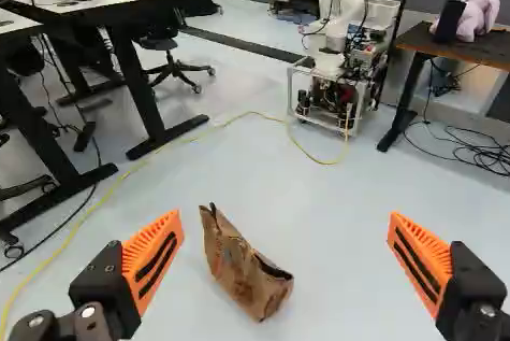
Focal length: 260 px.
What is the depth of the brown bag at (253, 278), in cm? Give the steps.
True size ~ 33.8 cm
Opposite edges: (204, 234), (280, 303)
Apparent size = sqrt((280 - 204)**2 + (303 - 234)**2) = 103 px
Depth = focal length * true size / apparent size = 260 * 33.8 / 103 = 85.3 cm
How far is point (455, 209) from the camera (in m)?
1.25
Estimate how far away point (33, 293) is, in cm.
94.1
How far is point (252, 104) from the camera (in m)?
2.03
